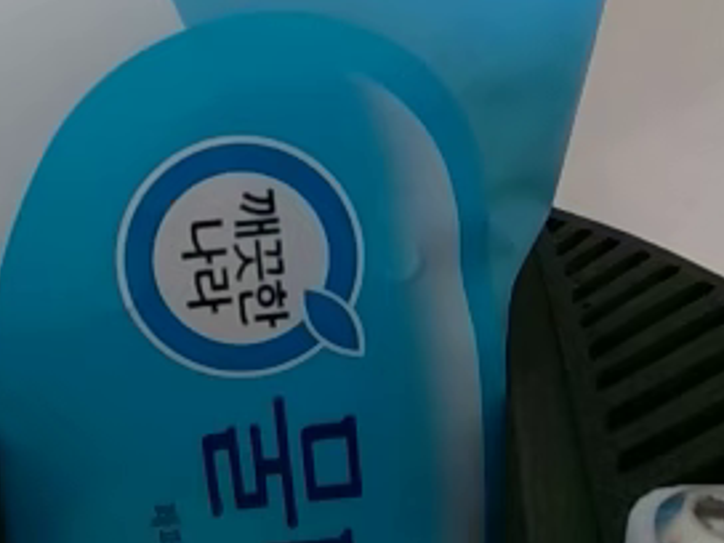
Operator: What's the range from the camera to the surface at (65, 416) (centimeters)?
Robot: The surface at (65, 416) sits about 9.2 cm away.
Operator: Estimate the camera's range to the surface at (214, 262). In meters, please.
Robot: That's 0.089 m.
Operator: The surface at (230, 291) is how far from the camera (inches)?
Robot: 3.5 in or so.
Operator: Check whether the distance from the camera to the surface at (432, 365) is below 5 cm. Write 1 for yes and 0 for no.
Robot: 0
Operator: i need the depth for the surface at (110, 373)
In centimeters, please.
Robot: 9.1 cm.
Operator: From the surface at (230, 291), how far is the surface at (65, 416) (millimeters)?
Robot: Around 18 mm, point to point.
